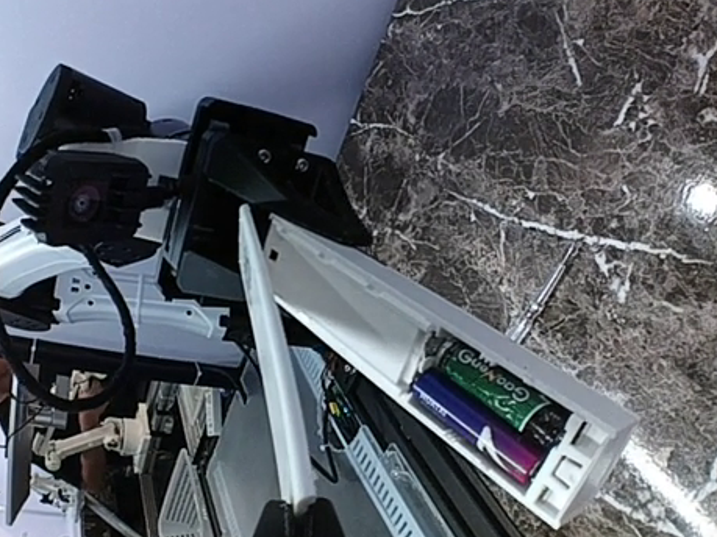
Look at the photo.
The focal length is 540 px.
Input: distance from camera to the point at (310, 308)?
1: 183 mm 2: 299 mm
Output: 1
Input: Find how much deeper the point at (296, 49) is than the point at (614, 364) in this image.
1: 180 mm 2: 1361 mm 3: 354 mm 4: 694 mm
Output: 3
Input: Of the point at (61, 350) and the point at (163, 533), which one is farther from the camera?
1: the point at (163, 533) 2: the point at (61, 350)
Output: 1
